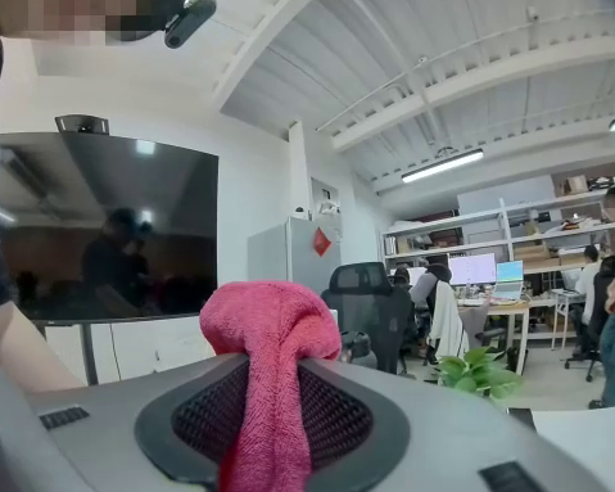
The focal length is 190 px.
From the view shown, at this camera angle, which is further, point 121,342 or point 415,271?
point 415,271

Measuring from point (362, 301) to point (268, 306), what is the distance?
1.026 m

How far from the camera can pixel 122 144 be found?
0.506 metres

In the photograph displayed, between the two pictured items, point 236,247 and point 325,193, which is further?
point 325,193

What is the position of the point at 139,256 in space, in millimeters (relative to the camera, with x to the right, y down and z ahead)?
(-580, 27, 522)

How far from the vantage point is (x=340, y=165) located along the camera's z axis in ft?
7.690

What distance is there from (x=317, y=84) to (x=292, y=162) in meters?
0.812

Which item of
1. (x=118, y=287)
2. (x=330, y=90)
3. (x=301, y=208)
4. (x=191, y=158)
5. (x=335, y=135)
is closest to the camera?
(x=118, y=287)

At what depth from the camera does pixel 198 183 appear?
2.346ft

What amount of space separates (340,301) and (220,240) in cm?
95.7

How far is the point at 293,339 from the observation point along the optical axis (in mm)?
100

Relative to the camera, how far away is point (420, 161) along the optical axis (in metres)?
2.823

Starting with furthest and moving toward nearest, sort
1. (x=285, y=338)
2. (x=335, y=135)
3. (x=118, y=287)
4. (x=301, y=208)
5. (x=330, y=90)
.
1. (x=335, y=135)
2. (x=330, y=90)
3. (x=301, y=208)
4. (x=118, y=287)
5. (x=285, y=338)

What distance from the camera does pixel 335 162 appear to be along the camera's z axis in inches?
89.32

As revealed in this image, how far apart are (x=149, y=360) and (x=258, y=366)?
4.367 feet

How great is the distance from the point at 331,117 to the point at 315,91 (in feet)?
1.306

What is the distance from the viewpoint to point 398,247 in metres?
3.067

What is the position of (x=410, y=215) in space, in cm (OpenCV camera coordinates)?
(221.6, -67.4, 402.5)

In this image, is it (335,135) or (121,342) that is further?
(335,135)

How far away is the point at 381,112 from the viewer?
1.877 m

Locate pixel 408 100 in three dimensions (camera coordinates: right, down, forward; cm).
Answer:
(106.7, -146.8, 166.6)

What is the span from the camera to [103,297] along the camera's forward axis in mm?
411

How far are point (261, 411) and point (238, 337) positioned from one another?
44mm
